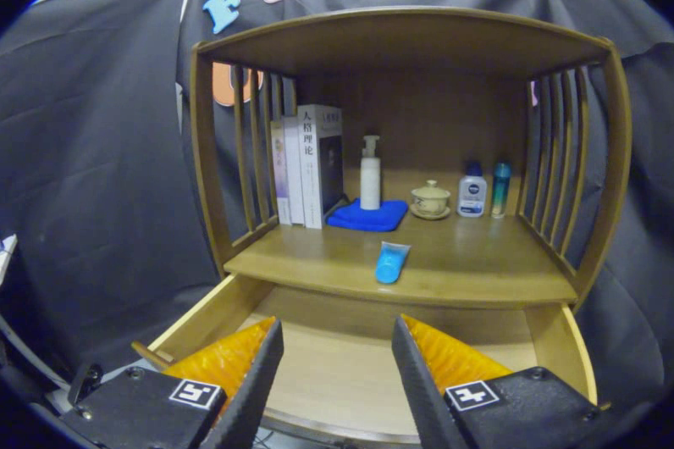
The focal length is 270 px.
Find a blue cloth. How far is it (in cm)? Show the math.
Pixel: (350, 217)
Edges: (332, 213), (403, 216)
Size in pixels = √((403 - 332)² + (216 - 213)²) = 71 px
Actual size ≈ 14.5 cm
Distance = focal length · actual size / size in pixels = 270 · 14.5 / 71 = 55.1 cm
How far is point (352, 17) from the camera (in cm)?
24.1
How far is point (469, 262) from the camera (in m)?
0.383
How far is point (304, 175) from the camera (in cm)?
51.0
